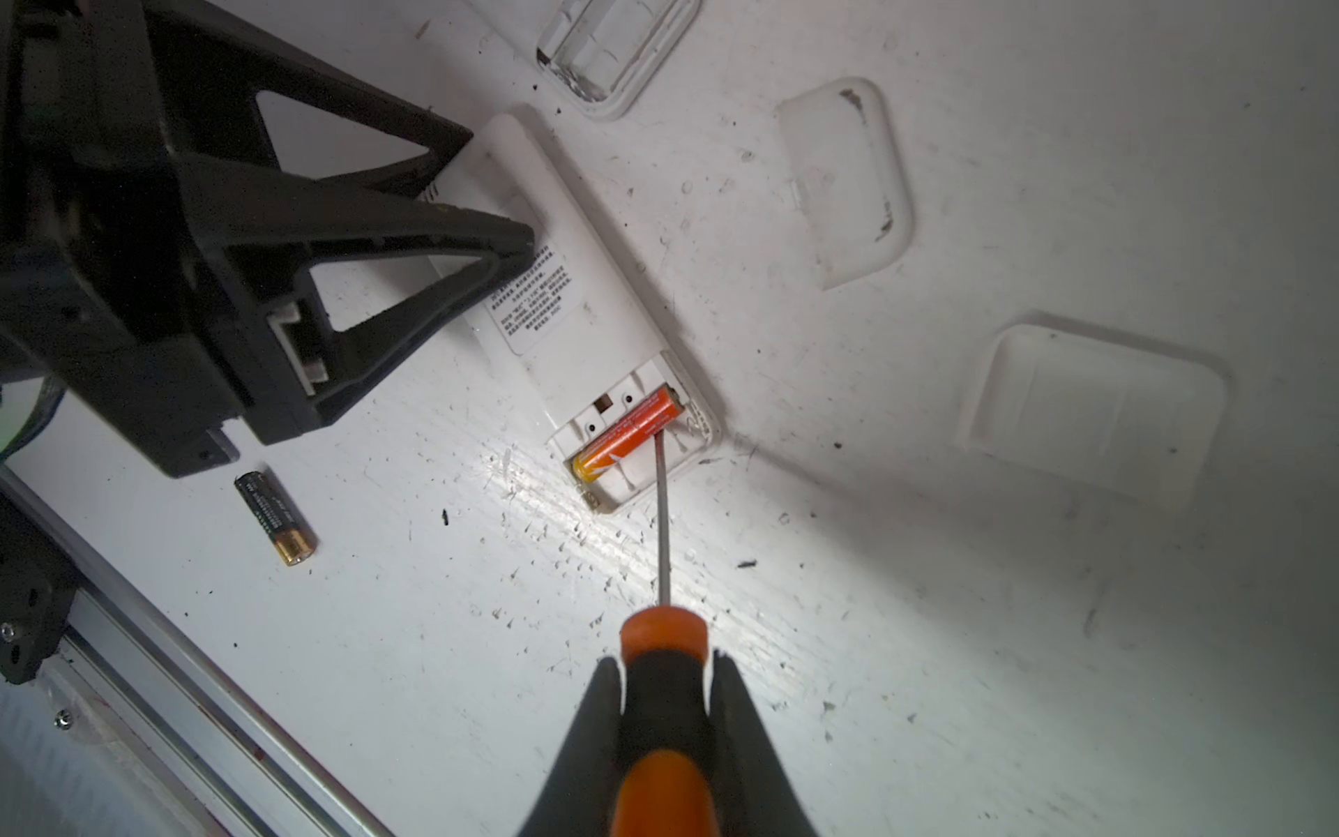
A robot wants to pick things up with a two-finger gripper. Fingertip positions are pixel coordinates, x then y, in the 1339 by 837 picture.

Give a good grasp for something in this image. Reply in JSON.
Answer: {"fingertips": [[762, 216], [934, 147]]}

